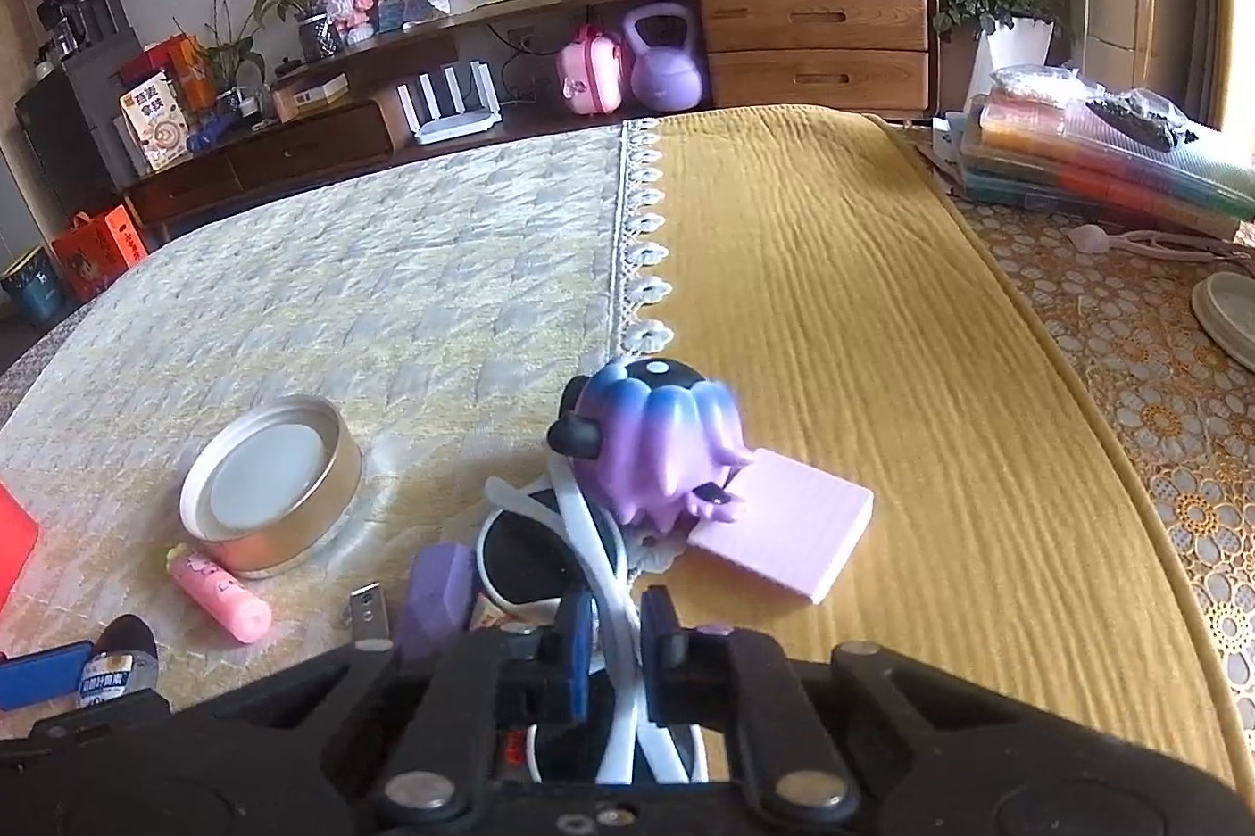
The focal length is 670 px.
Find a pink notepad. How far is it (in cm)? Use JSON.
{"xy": [779, 536], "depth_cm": 18.0}
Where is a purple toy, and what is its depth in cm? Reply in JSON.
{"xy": [658, 442], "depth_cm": 17.1}
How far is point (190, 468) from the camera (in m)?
0.245
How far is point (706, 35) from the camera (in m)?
1.240
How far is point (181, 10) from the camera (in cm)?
153.4
